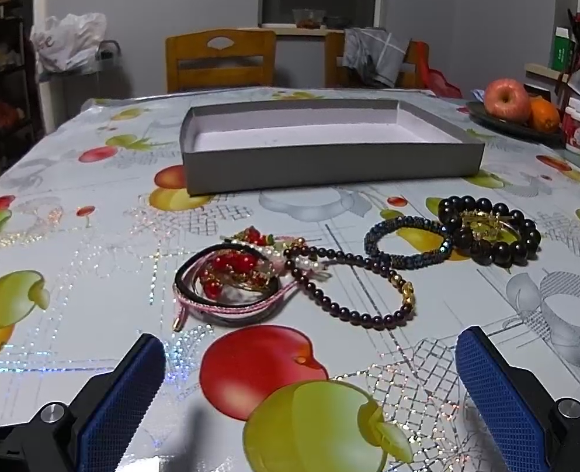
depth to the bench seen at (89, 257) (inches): 8.3
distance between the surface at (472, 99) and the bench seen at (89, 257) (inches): 60.6
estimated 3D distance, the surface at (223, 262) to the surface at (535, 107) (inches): 24.1
